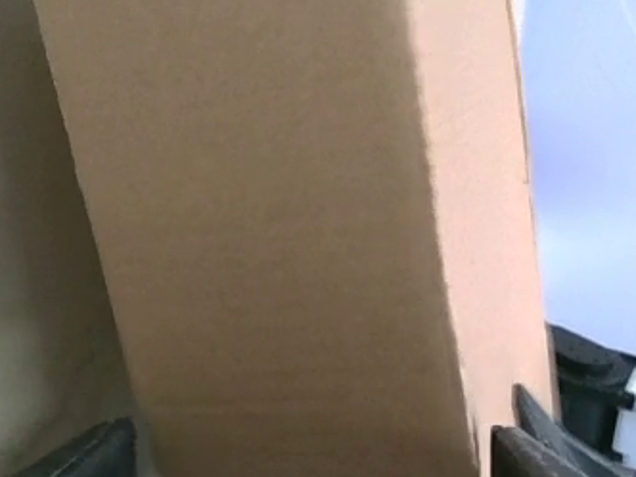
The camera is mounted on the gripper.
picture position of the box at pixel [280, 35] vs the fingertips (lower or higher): higher
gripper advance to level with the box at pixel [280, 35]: 1.2 in
